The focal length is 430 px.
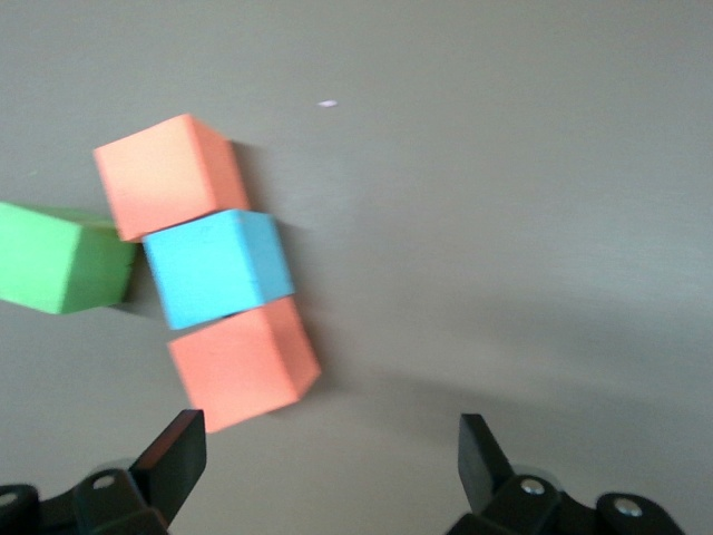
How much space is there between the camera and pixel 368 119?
0.294 meters

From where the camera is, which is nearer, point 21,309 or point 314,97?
point 314,97

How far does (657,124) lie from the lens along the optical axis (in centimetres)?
27.2

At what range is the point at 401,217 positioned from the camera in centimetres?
29.5

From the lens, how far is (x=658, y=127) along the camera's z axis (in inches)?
10.69

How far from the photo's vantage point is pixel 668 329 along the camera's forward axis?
27.8 centimetres

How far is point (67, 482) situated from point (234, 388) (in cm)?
20.5

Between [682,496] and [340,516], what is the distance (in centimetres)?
23.1

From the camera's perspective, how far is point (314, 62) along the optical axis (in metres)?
0.297

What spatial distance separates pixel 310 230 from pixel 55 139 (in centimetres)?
21.0

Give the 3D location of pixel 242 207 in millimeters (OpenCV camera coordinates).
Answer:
(-81, -44, 298)

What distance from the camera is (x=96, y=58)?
0.317 meters

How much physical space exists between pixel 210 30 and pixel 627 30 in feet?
0.915

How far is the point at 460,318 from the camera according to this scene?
0.966ft

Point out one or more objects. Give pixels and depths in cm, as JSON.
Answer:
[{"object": "orange block", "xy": [243, 363], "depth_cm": 25.4}]

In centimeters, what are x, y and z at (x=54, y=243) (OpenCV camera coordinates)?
(-19.0, -1.8, 26.5)

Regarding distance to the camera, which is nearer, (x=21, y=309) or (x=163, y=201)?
(x=163, y=201)

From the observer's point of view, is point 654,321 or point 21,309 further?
point 21,309
